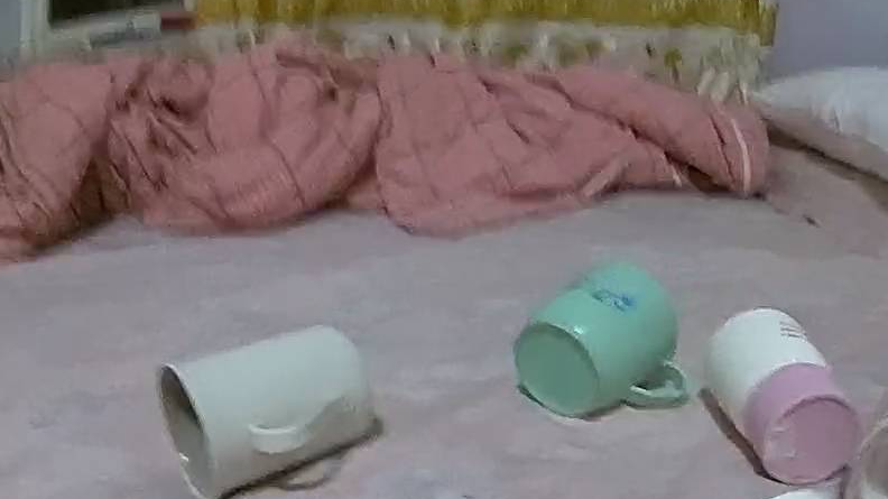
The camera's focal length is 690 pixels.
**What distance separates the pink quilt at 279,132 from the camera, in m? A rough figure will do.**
0.97 meters

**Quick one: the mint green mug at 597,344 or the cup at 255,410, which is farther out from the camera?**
the mint green mug

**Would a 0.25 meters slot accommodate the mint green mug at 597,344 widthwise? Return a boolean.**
true

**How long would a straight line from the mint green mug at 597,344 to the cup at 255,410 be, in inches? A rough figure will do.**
8 inches

